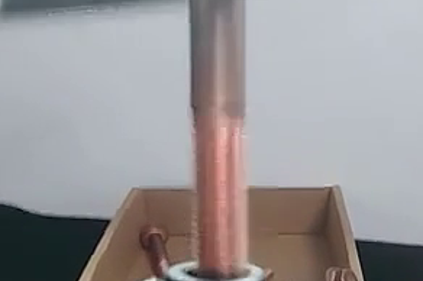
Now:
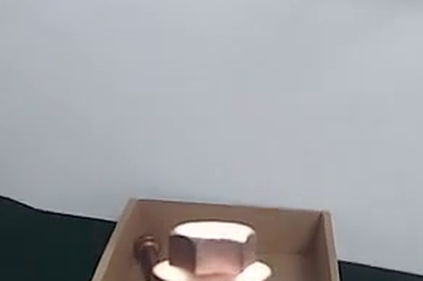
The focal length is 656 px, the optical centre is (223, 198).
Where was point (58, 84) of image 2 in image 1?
[54, 77]
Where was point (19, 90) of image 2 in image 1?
[15, 87]
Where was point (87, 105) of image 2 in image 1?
[84, 96]
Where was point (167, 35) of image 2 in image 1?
[160, 15]
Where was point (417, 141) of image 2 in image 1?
out of view
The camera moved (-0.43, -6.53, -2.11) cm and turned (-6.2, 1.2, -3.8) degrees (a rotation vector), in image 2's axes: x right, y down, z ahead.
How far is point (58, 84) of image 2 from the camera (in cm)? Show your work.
Same point in image 1: (54, 77)
Lens distortion: small
Corrected for the turn = (54, 77) rotated by (6.2, -1.2, 3.8) degrees = (45, -11)
Disparity in y = -11 - 84 = -95 px
Pixels from centre = -11 - 198 = -209 px
Depth = (focal length * move down - pixels from centre * move ahead) / disparity = (656 * (-6.53) - (-209) * (-2.11)) / (-95) = (-4283.68 - 440.99) / (-95) = -4724.67 / (-95) = 49.7 cm
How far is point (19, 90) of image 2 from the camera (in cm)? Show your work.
Same point in image 1: (15, 87)
Lens distortion: small
Corrected for the turn = (15, 87) rotated by (6.2, -1.2, 3.8) degrees = (5, -3)
Disparity in y = -3 - 90 = -93 px
Pixels from centre = -3 - 198 = -201 px
Depth = (focal length * move down - pixels from centre * move ahead) / disparity = (656 * (-6.53) - (-201) * (-2.11)) / (-93) = (-4283.68 - 424.11) / (-93) = -4707.79 / (-93) = 50.6 cm
